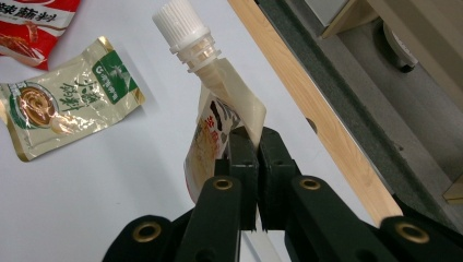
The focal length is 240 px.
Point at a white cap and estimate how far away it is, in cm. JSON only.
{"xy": [177, 21], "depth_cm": 9.4}
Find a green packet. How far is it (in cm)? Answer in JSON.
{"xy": [68, 103], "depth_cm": 33.8}
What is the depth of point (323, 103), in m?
0.509
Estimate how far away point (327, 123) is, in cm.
49.0
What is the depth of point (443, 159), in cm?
138.2
